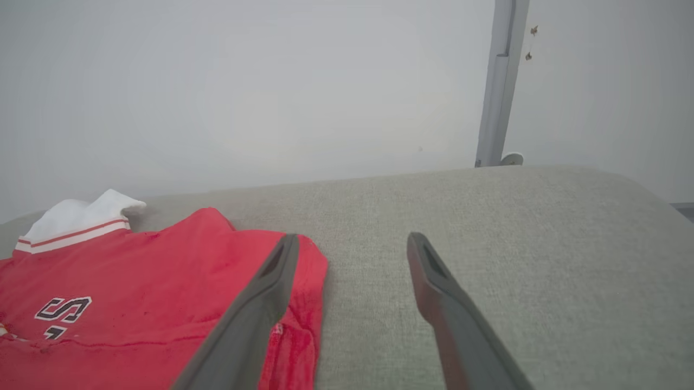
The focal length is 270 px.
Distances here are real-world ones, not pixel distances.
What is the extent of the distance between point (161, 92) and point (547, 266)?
619 mm

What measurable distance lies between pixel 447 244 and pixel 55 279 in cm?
40.1

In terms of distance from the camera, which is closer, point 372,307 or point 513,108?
point 372,307

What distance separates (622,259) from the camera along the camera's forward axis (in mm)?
211

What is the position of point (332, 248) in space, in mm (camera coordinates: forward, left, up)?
(256, 14, -51)

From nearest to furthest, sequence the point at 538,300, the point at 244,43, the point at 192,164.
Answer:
the point at 538,300
the point at 244,43
the point at 192,164

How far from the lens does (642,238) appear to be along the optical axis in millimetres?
225

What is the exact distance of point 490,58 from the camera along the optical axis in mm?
428

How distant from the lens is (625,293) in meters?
0.19

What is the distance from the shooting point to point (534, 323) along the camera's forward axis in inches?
7.07

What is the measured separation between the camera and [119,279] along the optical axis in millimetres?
257

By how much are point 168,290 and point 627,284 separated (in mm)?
375

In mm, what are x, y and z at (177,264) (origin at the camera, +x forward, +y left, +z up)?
(258, 166, -68)

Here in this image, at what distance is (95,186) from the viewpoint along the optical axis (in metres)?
0.61

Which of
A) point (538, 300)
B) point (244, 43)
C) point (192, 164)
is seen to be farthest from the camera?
point (192, 164)

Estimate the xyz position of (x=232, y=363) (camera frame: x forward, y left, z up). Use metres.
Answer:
(0.062, 0.027, -0.039)

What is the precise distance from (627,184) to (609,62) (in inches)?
11.04

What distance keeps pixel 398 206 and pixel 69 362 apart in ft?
1.02

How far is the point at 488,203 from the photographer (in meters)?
0.29

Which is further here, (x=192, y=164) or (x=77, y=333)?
(x=192, y=164)

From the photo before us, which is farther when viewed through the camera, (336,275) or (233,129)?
(233,129)

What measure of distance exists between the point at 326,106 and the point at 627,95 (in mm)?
541

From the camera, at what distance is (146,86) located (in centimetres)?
47.4
